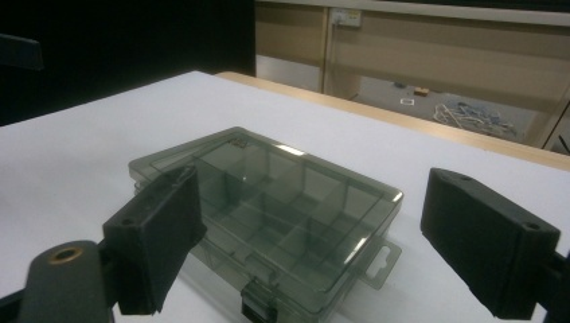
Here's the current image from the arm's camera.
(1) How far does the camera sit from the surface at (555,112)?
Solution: Around 121.8 cm.
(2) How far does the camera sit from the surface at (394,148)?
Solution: Around 38.9 cm.
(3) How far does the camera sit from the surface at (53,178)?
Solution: Around 33.3 cm.
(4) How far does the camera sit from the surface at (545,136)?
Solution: Around 128.0 cm.
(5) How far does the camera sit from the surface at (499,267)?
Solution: Around 7.2 cm.
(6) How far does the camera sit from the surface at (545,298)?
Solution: Around 6.6 cm.
